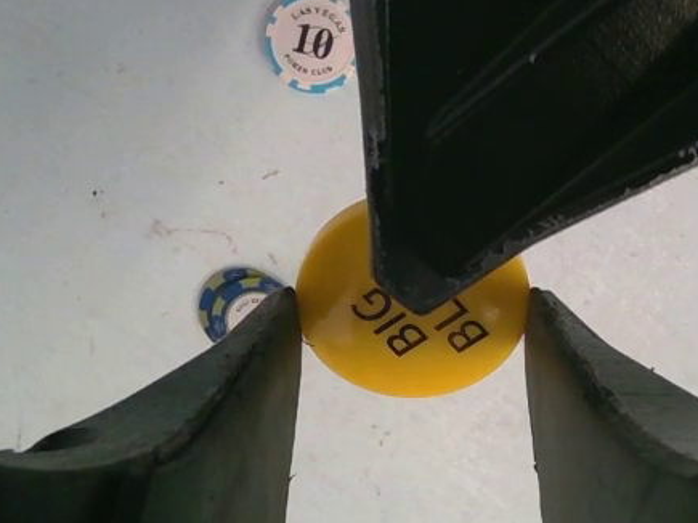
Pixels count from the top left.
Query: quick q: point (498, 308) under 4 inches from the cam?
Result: No
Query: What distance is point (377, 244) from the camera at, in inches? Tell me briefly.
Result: About 4.7 inches.
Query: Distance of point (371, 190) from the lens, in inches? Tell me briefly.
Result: Roughly 4.4 inches.
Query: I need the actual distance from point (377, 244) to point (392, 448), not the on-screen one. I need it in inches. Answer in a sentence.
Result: My estimate is 9.1 inches.
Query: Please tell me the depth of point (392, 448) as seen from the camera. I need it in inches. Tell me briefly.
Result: 13.0 inches, roughly.
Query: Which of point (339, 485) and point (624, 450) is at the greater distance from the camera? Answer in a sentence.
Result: Point (339, 485) is further.
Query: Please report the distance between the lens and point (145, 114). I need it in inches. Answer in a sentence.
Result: The camera is 11.9 inches from point (145, 114).
